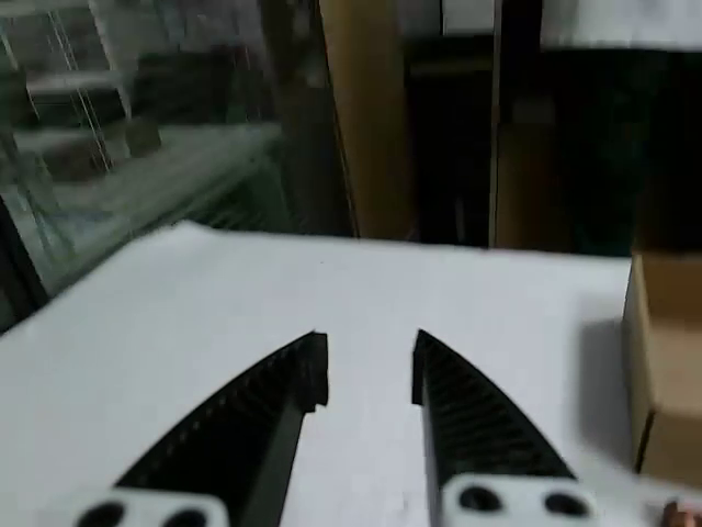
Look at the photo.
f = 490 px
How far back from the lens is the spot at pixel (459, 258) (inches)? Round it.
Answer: Maybe 20 inches.
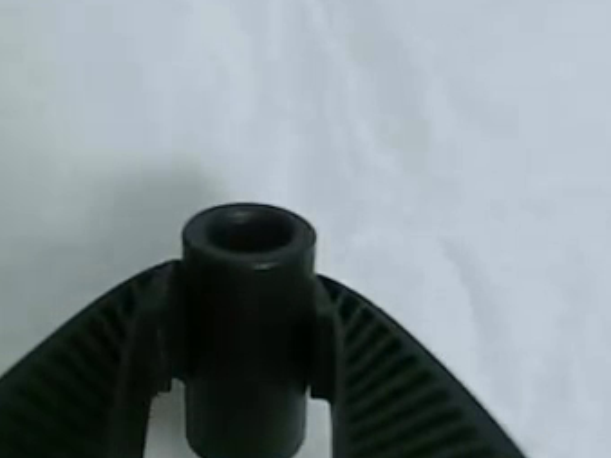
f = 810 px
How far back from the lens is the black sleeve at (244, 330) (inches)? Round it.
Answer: Maybe 5 inches.
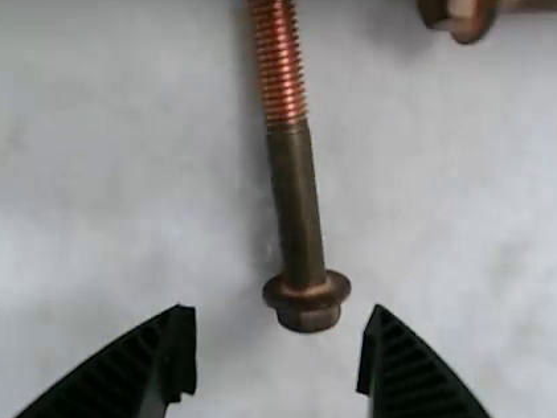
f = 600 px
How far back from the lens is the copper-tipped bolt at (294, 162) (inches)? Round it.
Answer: Maybe 5 inches.
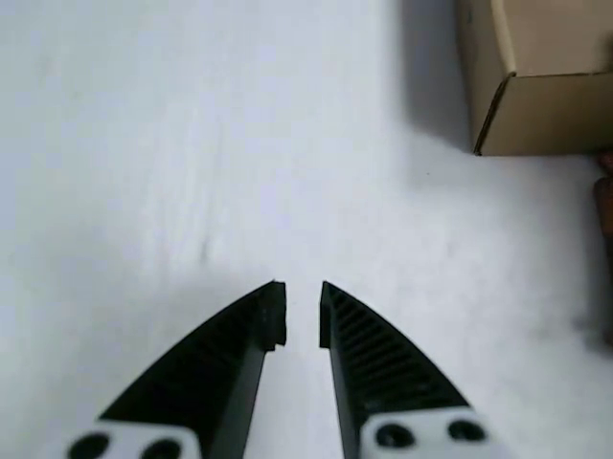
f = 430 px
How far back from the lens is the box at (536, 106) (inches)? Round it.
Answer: Maybe 7 inches.
